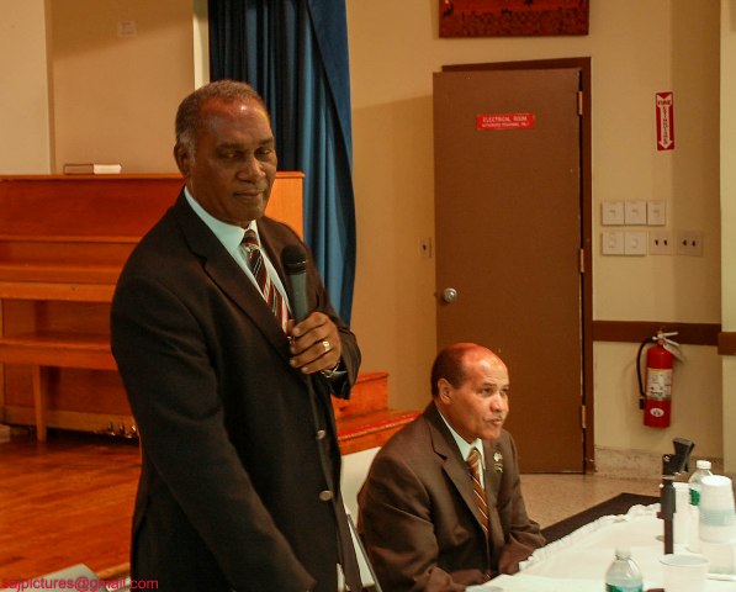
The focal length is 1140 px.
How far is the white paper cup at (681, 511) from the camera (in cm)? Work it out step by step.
Endpoints: (681, 482), (682, 546)
Actual span: about 15.8 cm
Span in pixels = sqrt((682 - 681)^2 + (546 - 482)^2) = 64 px
Depth = focal length * actual span / span in pixels = 1140 * 15.8 / 64 = 281.4 cm
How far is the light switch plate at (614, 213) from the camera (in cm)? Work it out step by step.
Endpoints: (612, 201), (612, 225)
Actual span: about 13.1 cm
Span in pixels = 225 - 201 = 24 px
Depth = focal length * actual span / span in pixels = 1140 * 13.1 / 24 = 622.2 cm
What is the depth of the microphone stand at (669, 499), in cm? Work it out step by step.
Endpoints: (686, 439), (664, 554)
Actual span: about 25.1 cm
Span in pixels = sqrt((686 - 664)^2 + (554 - 439)^2) = 117 px
Depth = focal length * actual span / span in pixels = 1140 * 25.1 / 117 = 244.6 cm
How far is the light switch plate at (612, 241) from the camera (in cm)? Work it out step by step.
Endpoints: (612, 231), (612, 255)
Actual span: about 13.3 cm
Span in pixels = 255 - 231 = 24 px
Depth = focal length * actual span / span in pixels = 1140 * 13.3 / 24 = 631.8 cm
